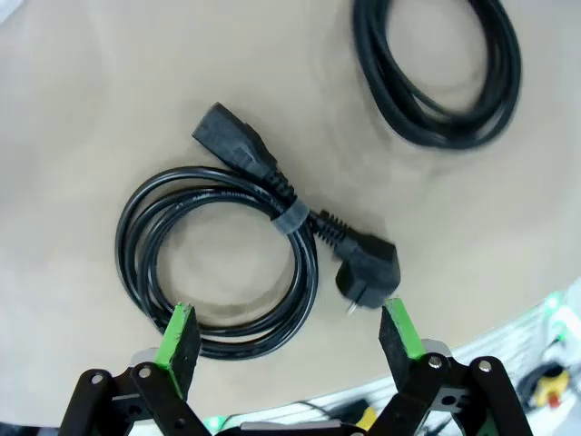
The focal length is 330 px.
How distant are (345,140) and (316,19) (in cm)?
7.3

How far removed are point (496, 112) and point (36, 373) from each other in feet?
1.437

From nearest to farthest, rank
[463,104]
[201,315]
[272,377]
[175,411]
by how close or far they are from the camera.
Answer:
1. [175,411]
2. [463,104]
3. [201,315]
4. [272,377]

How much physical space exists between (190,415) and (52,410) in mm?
329

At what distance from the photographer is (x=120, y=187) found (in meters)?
0.180

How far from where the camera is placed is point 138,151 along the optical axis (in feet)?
0.571

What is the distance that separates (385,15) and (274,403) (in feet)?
0.987

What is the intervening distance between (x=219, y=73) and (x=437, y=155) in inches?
5.61

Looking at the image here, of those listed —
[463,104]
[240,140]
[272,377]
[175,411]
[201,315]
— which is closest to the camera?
[175,411]

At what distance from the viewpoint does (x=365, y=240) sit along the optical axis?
0.186m

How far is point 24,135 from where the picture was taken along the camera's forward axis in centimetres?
15.8

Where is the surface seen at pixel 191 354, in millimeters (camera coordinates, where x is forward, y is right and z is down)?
(125, -41, 54)

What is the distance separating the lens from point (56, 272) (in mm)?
195

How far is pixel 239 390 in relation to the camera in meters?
0.251

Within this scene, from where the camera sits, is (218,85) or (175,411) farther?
(218,85)

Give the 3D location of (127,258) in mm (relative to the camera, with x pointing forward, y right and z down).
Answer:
(188, -101, 21)

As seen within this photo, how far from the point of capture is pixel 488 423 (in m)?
0.067

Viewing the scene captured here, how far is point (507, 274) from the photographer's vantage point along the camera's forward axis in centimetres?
24.2

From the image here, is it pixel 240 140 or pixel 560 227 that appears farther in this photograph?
pixel 560 227

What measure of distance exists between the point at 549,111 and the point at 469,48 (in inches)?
3.76

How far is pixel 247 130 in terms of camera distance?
165 millimetres

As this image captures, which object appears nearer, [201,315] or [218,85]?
[218,85]

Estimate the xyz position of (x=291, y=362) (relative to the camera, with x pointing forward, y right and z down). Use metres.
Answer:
(0.244, 0.002, 0.109)
